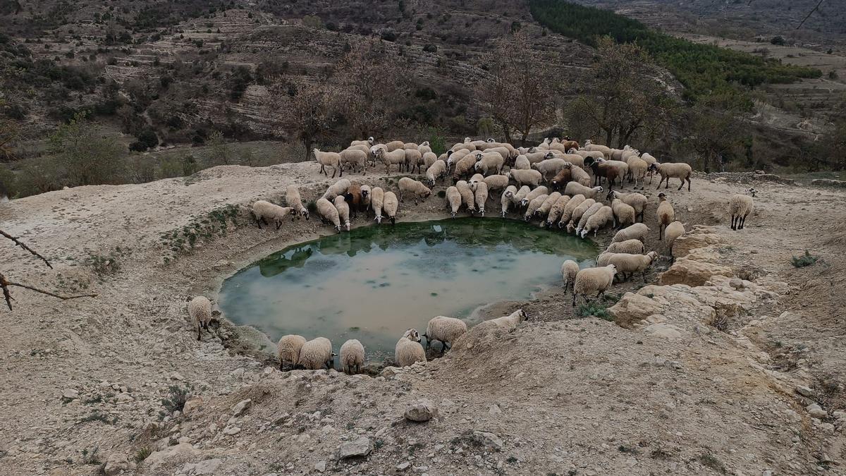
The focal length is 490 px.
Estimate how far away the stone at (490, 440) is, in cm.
568.4
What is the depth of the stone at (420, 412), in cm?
609.4
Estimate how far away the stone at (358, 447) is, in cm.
573.4
